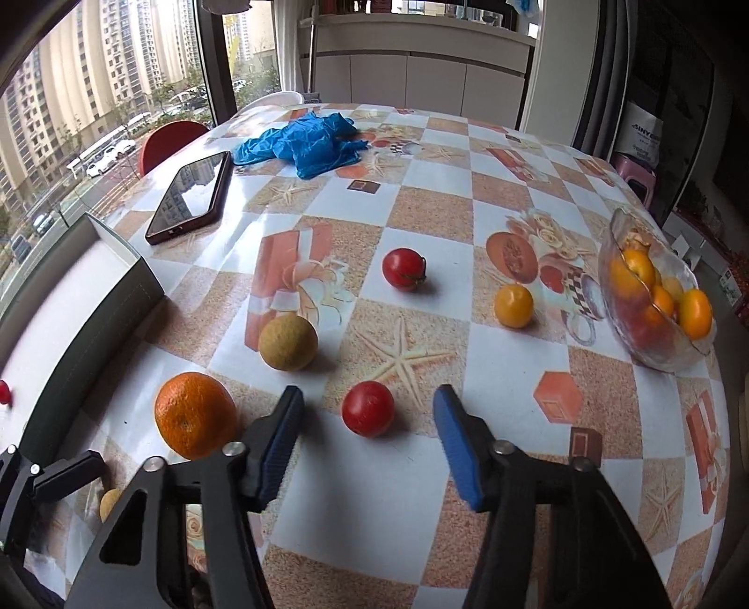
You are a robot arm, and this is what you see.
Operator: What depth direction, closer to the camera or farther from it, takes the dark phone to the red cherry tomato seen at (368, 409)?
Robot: Closer.
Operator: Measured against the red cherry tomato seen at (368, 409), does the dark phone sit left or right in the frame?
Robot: Left.
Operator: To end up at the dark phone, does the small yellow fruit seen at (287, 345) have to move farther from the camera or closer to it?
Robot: Farther.
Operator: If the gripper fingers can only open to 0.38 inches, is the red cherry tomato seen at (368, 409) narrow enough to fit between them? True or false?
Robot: False.
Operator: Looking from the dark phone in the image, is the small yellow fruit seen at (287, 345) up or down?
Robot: Down.
